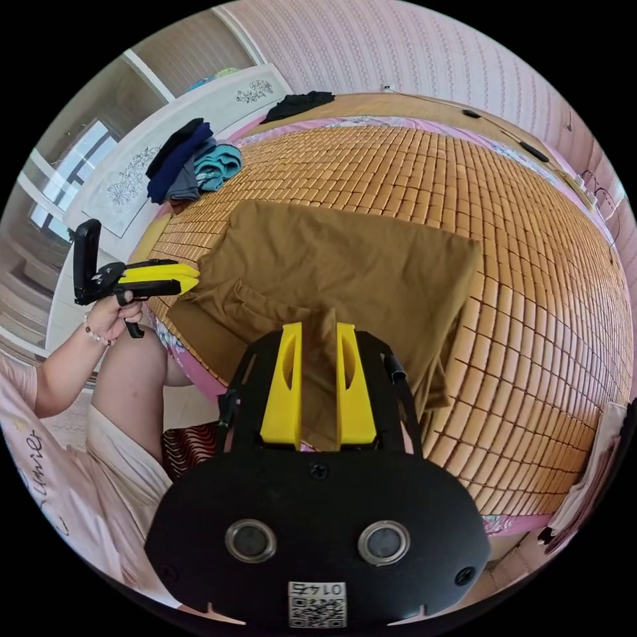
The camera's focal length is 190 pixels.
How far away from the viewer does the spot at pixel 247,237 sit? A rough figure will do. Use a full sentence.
The depth of the spot at pixel 247,237 is 31 centimeters.
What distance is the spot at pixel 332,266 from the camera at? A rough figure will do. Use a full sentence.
Looking through the camera, the spot at pixel 332,266 is about 24 centimeters away.
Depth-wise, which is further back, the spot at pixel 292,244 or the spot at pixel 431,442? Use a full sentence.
Of the spot at pixel 292,244 and the spot at pixel 431,442, the more distant from the viewpoint is the spot at pixel 292,244.
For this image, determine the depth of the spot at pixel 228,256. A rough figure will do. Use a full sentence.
Along the camera's viewing axis, the spot at pixel 228,256 is 31 centimeters out.
